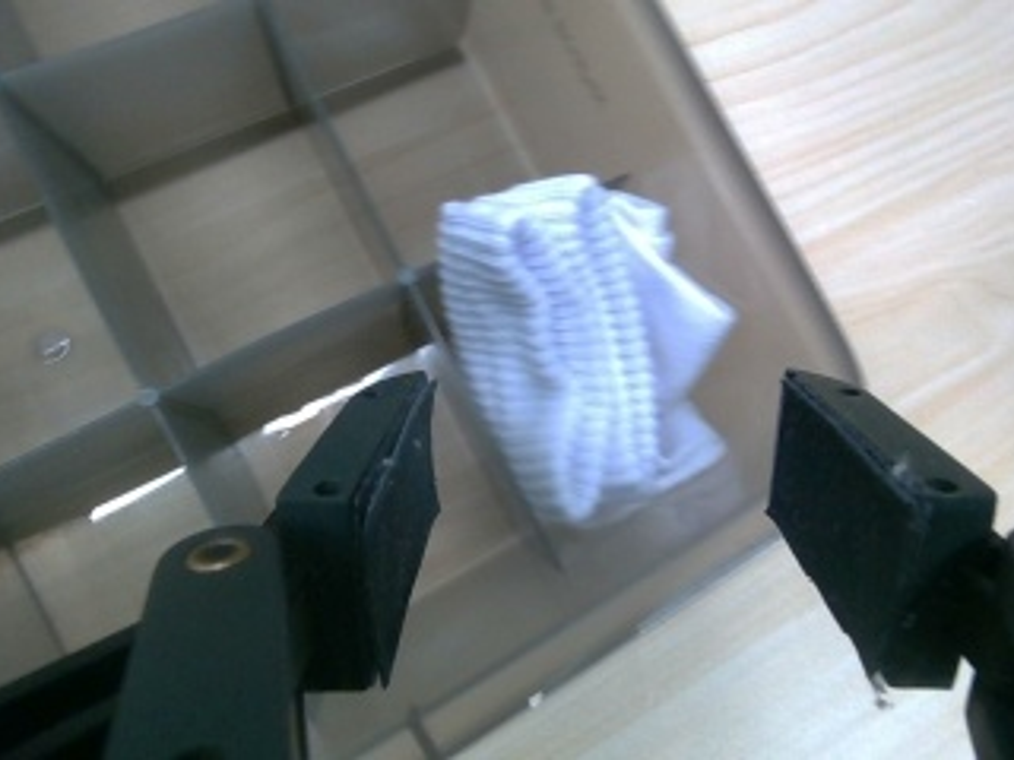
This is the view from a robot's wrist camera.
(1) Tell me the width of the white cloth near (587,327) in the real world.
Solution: Around 5.2 cm.
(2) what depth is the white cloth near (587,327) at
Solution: Around 13.9 cm.
